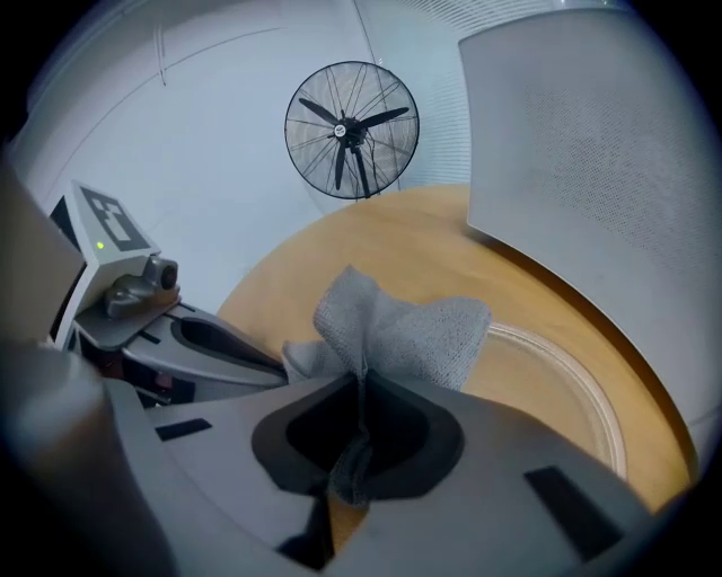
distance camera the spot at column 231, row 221 39.0 in
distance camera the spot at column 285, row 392 2.8 in
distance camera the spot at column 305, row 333 6.7 in
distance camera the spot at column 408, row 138 26.7 in
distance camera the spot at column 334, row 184 37.1 in
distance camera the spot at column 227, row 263 43.4 in
